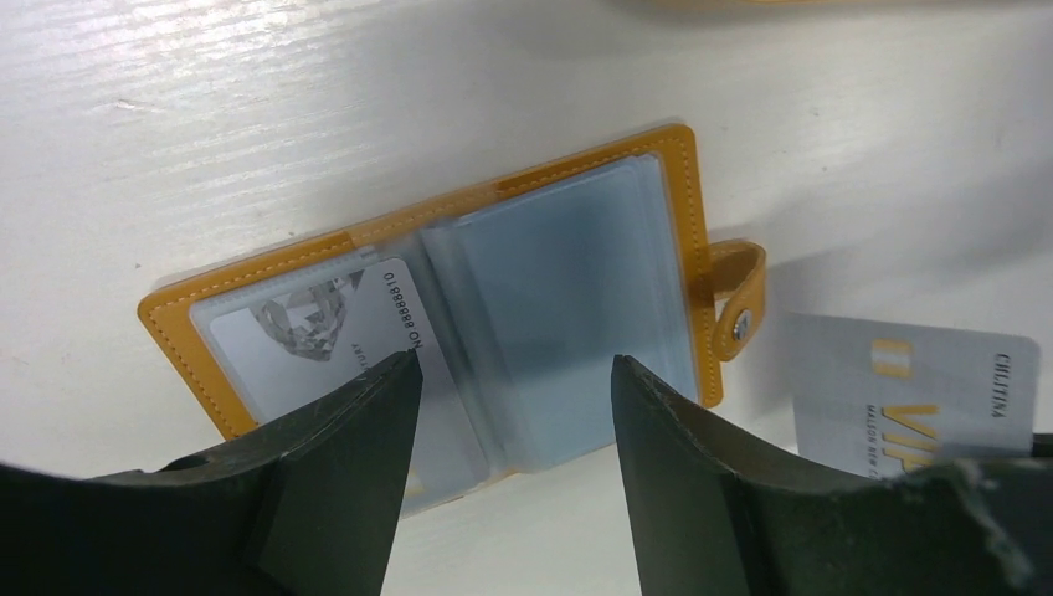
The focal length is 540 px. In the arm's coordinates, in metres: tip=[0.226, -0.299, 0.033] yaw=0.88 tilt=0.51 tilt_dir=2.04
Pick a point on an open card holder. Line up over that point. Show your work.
Open card holder: pixel (548, 286)
Where the gripper would land: (508, 341)
Offset right in the picture ≈ 0.012 m
Offset up in the picture ≈ 0.017 m
Picture right, in the arm's axes = (cos(yaw), sin(yaw)) = (cos(0.88), sin(0.88)) = (0.637, 0.771)
Picture up, in the arm's axes = (-sin(yaw), cos(yaw)) = (-0.771, 0.637)
Move = offset right · picture right + offset up · picture up = 0.012 · (0.637, 0.771) + 0.017 · (-0.771, 0.637) = (-0.005, 0.020) m
New position = tip + move = (0.226, -0.299) + (-0.005, 0.020) = (0.221, -0.279) m
Distance to move = √((-0.005)² + 0.020²) = 0.021 m
Lined up before moving (within 0.02 m)? 0.021 ≥ 0.02, so no
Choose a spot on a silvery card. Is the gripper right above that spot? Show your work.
Silvery card: pixel (913, 386)
Where the gripper would land: (508, 341)
Offset right in the picture ≈ 0.096 m
Offset up in the picture ≈ 0.002 m
Picture right, in the arm's axes = (cos(yaw), sin(yaw)) = (cos(0.88), sin(0.88)) = (0.637, 0.771)
Picture up, in the arm's axes = (-sin(yaw), cos(yaw)) = (-0.771, 0.637)
Move = offset right · picture right + offset up · picture up = 0.096 · (0.637, 0.771) + 0.002 · (-0.771, 0.637) = (0.060, 0.075) m
New position = tip + move = (0.226, -0.299) + (0.060, 0.075) = (0.286, -0.224) m
Distance to move = √(0.060² + 0.075²) = 0.096 m
Lined up (within 0.02 m)? 0.096 ≥ 0.02, so no
